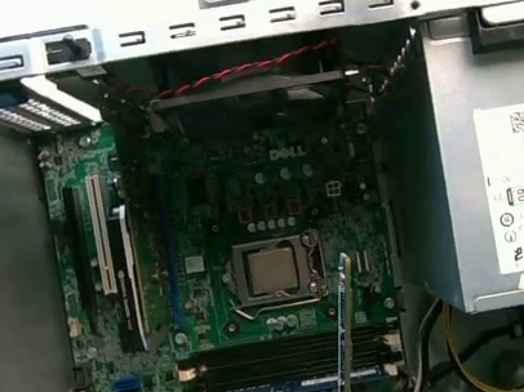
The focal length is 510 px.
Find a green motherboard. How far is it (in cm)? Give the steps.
Location: (226, 230)
Opposite edges: (62, 285), (387, 237)
Apparent size = √((387 − 62)² + (285 − 237)²) = 329 px
True size ≈ 24.3 cm
Depth = focal length × true size ÷ apparent size = 510 × 24.3 ÷ 329 = 37.7 cm
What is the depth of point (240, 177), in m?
0.379
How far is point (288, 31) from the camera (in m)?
0.223
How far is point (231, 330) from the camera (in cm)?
37.9
